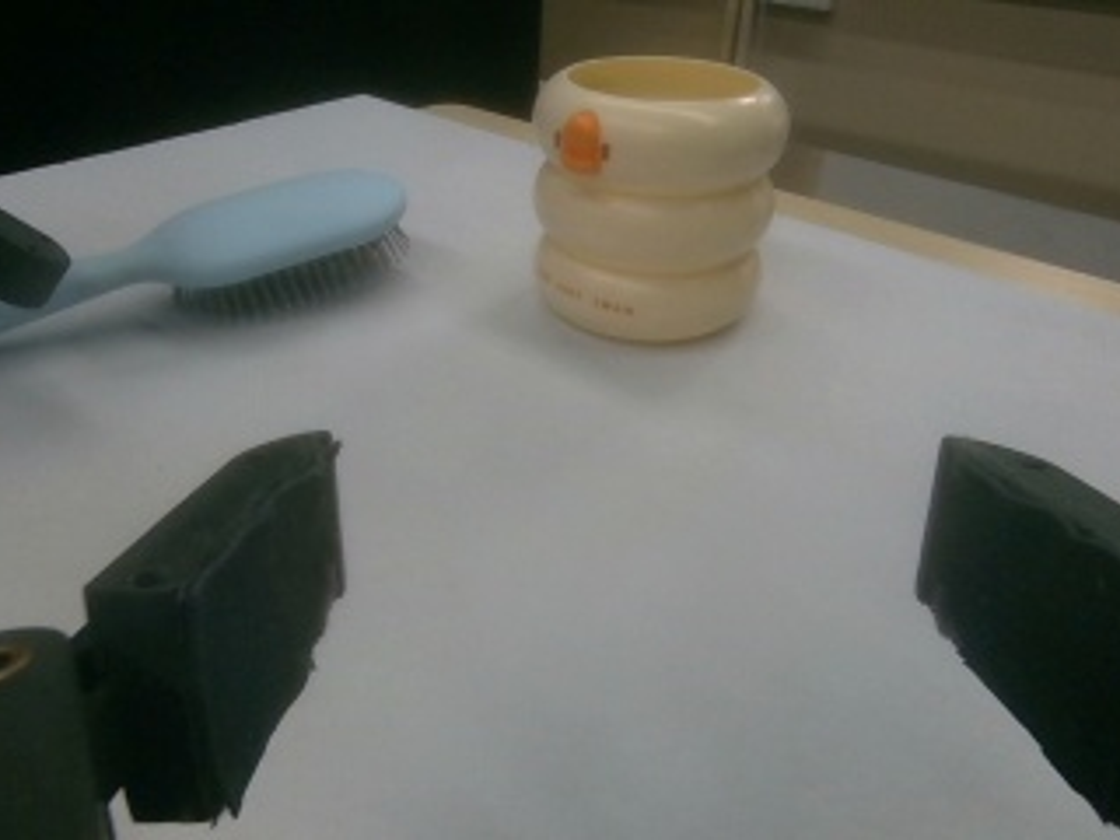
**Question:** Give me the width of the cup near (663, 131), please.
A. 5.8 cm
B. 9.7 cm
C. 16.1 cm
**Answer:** B. 9.7 cm

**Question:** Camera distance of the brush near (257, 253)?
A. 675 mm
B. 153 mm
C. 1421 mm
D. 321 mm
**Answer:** D. 321 mm

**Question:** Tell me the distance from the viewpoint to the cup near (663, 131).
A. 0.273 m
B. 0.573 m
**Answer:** A. 0.273 m

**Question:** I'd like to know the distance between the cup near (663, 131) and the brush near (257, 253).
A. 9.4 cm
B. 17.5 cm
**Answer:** B. 17.5 cm

